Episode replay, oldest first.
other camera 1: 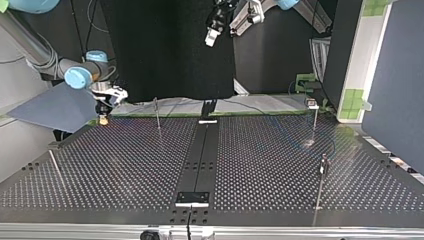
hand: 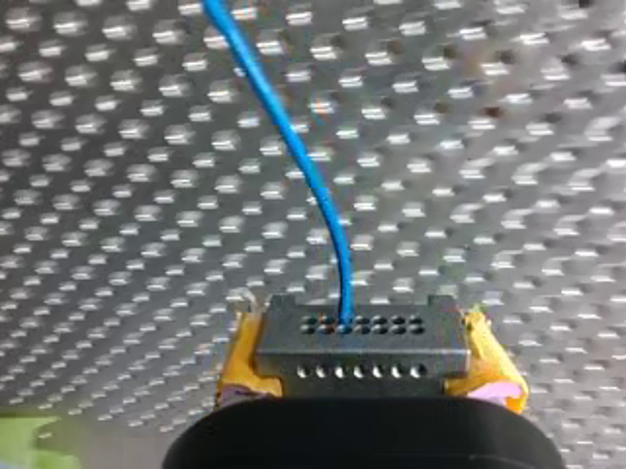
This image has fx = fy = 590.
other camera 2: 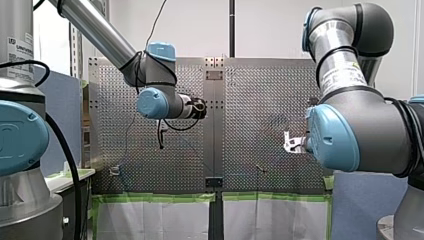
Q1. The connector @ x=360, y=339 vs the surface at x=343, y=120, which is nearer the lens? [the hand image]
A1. The connector @ x=360, y=339

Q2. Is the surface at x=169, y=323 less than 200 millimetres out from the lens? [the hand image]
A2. Nope

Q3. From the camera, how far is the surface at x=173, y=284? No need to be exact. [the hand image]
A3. Around 294 millimetres

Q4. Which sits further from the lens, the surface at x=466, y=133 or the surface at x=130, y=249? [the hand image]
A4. The surface at x=130, y=249

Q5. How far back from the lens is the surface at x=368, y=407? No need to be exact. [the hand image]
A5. Around 82 millimetres

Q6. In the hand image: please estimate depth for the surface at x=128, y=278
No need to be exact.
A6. Around 301 millimetres

